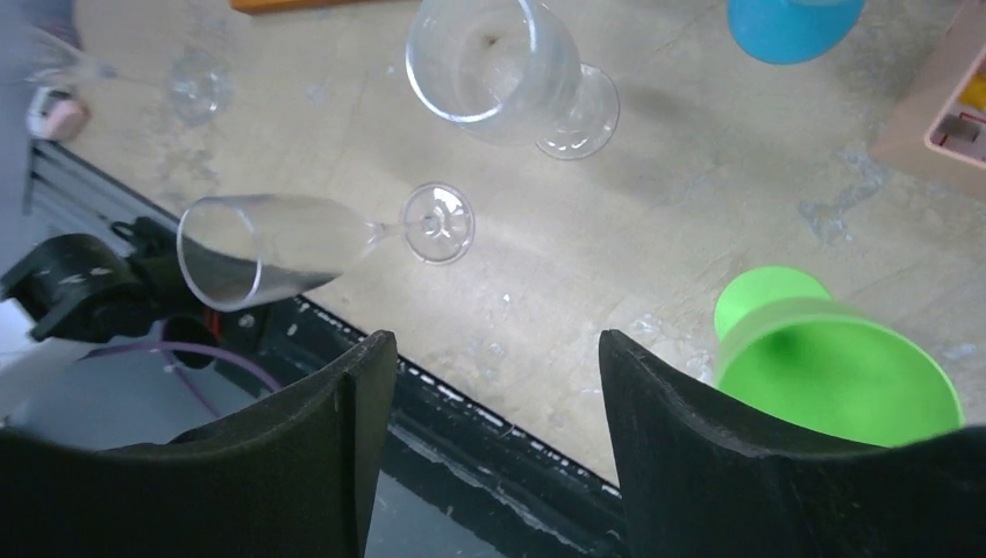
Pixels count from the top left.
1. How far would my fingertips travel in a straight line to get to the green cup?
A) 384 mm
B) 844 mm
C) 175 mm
C)
